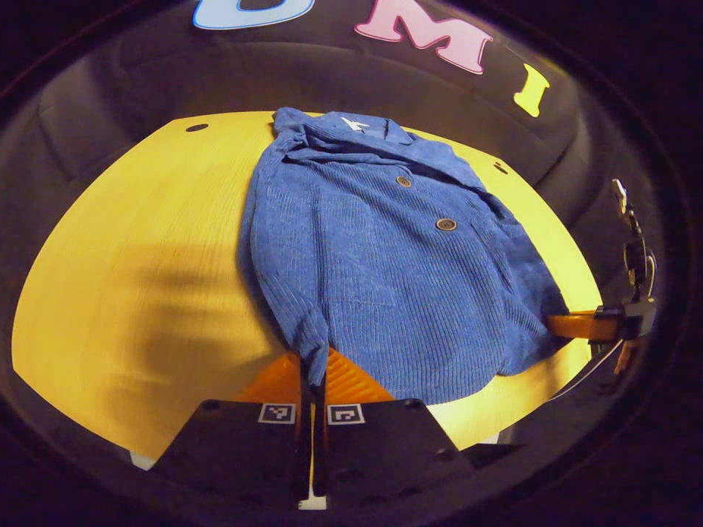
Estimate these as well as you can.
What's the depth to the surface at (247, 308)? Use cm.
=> 15.8cm, roughly.
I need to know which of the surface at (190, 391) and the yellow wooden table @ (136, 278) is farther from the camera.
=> I think the yellow wooden table @ (136, 278).
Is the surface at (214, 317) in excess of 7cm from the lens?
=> Yep.
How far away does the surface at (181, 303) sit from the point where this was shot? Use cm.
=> It's roughly 14.4cm from the lens.
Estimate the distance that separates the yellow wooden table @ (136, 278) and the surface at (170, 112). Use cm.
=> Just about 58.8cm.
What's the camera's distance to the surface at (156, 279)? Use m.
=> Close to 0.148m.
